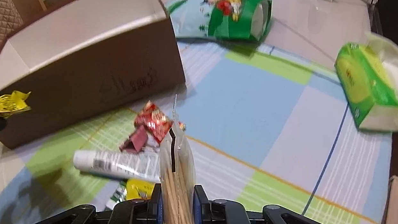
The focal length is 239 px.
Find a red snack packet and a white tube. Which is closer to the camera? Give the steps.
Red snack packet: pixel (155, 120), depth ~ 31.7 cm
White tube: pixel (115, 163), depth ~ 28.1 cm
Comparison: 28.1 < 31.7
Closer to the camera: white tube
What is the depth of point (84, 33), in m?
0.472
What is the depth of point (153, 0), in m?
0.393
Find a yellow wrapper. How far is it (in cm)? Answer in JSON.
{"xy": [0, 103], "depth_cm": 17.3}
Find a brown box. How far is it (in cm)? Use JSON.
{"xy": [103, 65], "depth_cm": 28.9}
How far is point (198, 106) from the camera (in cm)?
33.7
